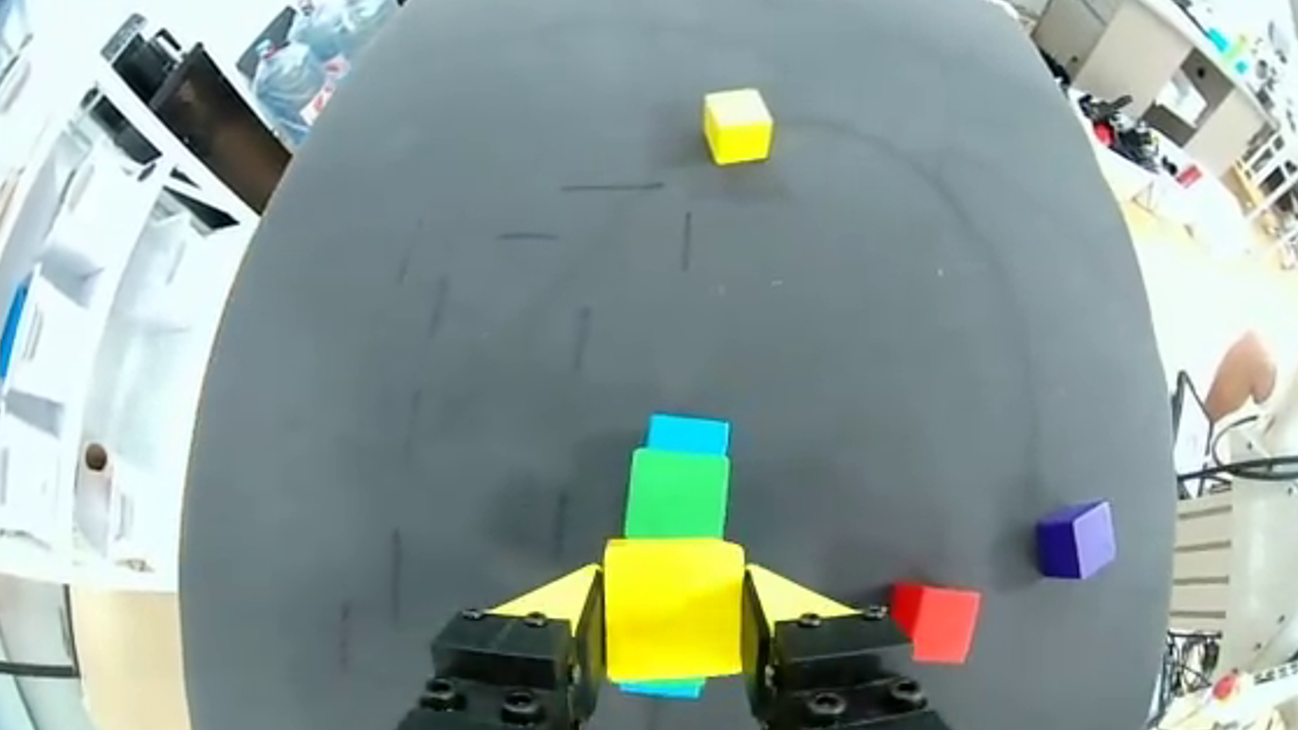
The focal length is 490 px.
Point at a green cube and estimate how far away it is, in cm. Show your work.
Location: (678, 491)
Opposite edges: (628, 492), (725, 502)
Size in the image = sqrt((725 - 628)^2 + (502 - 492)^2) = 98 px
True size: about 3.0 cm
Depth = focal length * true size / size in the image = 490 * 3.0 / 98 = 15.0 cm
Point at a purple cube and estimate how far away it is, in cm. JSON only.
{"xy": [1075, 538], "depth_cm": 16.0}
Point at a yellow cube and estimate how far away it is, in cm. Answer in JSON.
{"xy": [738, 122], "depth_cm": 22.9}
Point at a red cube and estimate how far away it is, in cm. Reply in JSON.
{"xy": [936, 614], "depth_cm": 15.7}
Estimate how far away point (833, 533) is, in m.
0.198
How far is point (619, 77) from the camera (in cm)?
28.7
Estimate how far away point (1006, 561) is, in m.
0.187
